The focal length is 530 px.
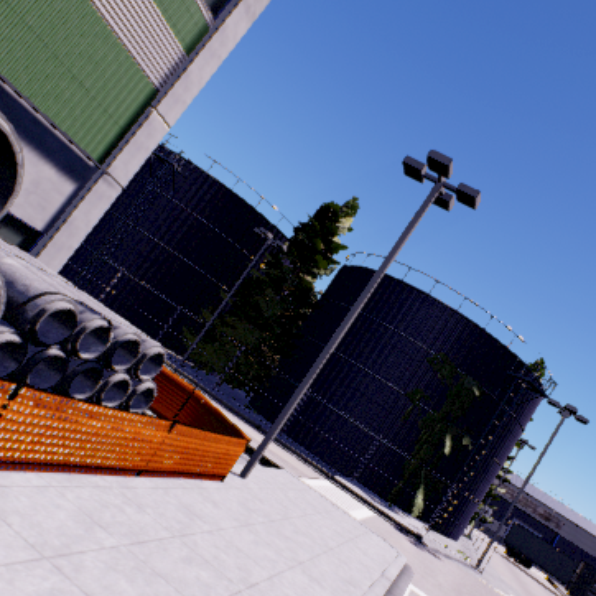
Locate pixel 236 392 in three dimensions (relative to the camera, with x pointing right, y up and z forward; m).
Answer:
(-4.40, -7.38, 40.69)

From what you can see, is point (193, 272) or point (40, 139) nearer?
point (40, 139)

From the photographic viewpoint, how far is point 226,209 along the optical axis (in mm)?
41089

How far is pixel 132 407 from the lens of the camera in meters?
14.3

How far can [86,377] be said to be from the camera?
1267cm

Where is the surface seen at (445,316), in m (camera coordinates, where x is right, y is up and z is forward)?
(9.32, -1.26, 31.94)

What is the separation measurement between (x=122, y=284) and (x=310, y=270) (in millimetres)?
13203

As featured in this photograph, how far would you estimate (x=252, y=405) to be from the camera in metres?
36.9

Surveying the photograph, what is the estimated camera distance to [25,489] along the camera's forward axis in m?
6.55

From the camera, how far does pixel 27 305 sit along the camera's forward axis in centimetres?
1051

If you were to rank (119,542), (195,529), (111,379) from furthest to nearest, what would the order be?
(111,379) → (195,529) → (119,542)

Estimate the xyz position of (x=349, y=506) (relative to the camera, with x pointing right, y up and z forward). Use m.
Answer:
(2.25, -8.89, 21.49)

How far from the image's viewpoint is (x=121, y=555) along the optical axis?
20.4 feet

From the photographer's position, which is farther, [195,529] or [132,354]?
[132,354]

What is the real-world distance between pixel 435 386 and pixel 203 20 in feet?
72.6

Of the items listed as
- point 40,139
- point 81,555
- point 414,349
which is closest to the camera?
point 81,555

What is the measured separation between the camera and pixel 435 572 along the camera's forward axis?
1848 centimetres

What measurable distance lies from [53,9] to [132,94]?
10.0 feet

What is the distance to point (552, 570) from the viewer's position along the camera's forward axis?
45731 millimetres

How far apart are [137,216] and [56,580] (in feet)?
124

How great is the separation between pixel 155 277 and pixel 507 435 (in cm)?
2707

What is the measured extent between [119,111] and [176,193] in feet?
79.0

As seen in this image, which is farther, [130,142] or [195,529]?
[130,142]
